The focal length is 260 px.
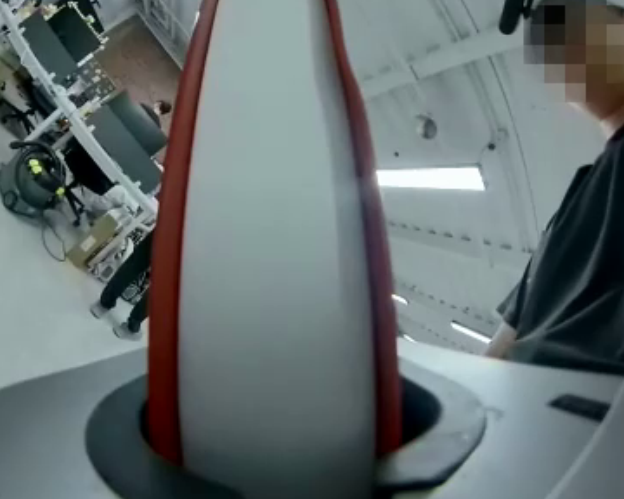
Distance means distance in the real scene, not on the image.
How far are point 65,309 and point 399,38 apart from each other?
3.088m

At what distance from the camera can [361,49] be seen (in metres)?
1.865

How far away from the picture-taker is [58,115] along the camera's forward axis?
1.366m

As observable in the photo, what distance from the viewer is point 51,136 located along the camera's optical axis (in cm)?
166.3

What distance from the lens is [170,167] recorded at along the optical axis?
6.1 centimetres

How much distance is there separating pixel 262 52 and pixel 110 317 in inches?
94.85

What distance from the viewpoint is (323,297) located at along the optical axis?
0.209ft

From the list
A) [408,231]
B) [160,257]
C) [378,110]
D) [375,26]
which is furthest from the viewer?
[408,231]

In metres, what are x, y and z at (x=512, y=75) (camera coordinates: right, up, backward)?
(1.341, 1.059, -1.259)

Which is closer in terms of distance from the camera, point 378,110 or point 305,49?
point 305,49

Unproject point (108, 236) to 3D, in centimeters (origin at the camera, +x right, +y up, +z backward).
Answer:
(-176.0, 5.5, -190.2)

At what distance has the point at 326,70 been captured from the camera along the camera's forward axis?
6.9 cm

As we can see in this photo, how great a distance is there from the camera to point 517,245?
2341mm

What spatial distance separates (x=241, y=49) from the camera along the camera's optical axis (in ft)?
0.216

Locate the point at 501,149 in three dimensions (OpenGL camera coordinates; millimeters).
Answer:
(1503, 717, -1732)

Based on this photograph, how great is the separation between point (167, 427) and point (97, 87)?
278.7 cm

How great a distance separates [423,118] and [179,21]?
4.347 meters

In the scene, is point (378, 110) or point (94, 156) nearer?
point (94, 156)

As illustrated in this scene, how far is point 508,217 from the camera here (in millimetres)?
2193

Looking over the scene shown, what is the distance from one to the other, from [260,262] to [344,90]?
0.184ft

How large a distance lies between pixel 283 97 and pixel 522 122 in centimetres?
220.2

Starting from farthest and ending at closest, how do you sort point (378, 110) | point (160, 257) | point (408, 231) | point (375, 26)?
point (408, 231)
point (378, 110)
point (375, 26)
point (160, 257)

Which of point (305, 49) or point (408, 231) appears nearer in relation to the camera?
point (305, 49)
